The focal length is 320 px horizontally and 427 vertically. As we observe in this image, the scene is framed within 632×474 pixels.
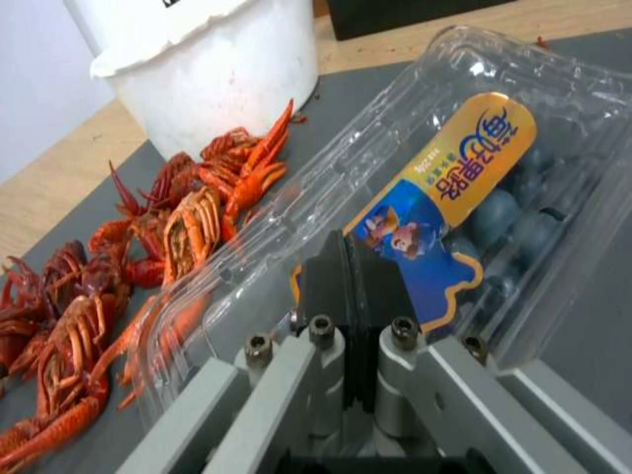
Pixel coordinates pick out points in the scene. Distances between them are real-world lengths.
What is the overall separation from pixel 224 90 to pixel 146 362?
0.17m

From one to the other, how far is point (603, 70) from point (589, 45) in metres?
0.04

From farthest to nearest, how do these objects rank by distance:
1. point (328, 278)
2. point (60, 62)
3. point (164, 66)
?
point (60, 62), point (164, 66), point (328, 278)

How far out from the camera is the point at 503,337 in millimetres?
125

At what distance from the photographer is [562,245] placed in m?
0.14

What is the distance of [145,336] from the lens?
17.8 centimetres

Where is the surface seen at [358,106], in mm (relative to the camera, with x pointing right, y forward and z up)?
(37, 286, 88)

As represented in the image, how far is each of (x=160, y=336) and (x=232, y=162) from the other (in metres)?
0.12

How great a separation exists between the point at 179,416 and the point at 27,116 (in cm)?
114.0

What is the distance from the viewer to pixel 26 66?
860mm

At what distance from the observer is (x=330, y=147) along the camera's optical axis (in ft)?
0.83

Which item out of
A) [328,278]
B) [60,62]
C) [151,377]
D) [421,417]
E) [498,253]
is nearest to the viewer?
[421,417]

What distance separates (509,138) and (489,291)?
0.05 meters

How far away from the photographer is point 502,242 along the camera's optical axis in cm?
13.9

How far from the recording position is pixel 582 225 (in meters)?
0.14

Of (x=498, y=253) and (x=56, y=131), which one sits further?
(x=56, y=131)

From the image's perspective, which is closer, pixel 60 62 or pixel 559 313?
pixel 559 313

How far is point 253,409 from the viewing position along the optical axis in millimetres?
66

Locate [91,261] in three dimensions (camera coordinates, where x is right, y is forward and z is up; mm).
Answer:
(-156, 221, -12)

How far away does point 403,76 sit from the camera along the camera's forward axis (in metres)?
0.27

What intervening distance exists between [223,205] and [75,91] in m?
1.02

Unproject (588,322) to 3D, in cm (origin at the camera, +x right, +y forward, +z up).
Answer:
(10.1, 11.9, -2.4)
